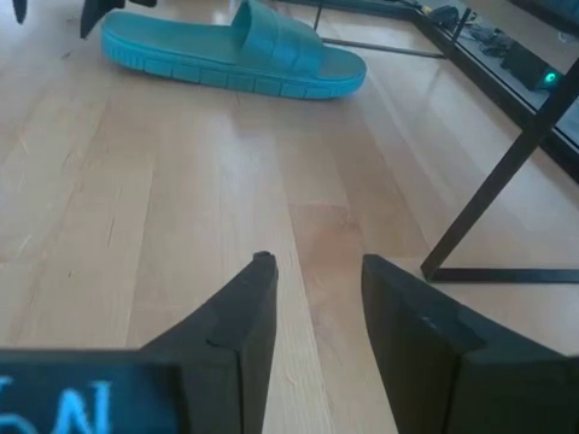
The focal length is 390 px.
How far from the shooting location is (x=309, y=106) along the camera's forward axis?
1.282ft

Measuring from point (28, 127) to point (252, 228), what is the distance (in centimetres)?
19.1

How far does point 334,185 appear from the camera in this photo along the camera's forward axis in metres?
0.306

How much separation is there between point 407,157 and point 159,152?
21.4cm

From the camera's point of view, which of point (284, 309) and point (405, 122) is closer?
point (284, 309)

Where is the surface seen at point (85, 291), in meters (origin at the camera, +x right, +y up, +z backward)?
(-0.107, -0.039, -0.199)

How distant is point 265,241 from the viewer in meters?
0.249

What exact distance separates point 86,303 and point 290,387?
11.1 cm

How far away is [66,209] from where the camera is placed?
237 mm

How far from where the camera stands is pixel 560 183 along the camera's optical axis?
37.1cm

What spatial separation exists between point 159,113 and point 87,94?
0.218 ft

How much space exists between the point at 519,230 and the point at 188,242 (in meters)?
0.252

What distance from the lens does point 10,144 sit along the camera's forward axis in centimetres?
26.9

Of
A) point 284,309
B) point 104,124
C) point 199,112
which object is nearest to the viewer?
point 284,309

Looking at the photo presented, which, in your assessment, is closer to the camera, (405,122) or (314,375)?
(314,375)

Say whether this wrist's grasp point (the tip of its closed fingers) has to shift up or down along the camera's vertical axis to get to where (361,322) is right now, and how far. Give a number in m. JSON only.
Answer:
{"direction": "down", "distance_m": 0.041}

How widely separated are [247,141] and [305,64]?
0.107 meters

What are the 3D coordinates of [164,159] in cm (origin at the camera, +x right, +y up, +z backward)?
(-9.4, 4.3, -28.9)

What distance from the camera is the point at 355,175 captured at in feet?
1.052

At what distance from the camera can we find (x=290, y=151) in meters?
0.329

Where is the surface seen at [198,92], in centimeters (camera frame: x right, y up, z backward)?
(-8.7, 12.0, -37.0)

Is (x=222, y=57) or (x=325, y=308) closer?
(x=325, y=308)

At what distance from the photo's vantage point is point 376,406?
0.186 meters

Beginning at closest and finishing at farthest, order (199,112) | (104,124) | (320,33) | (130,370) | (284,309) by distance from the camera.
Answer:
1. (130,370)
2. (284,309)
3. (104,124)
4. (199,112)
5. (320,33)

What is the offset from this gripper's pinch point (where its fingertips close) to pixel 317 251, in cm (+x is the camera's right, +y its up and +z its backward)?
(1.0, -0.4, -14.3)

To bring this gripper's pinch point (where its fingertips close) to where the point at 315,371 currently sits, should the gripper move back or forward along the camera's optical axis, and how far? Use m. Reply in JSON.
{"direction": "forward", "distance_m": 0.083}

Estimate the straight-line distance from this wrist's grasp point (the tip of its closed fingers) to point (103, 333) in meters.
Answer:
0.130
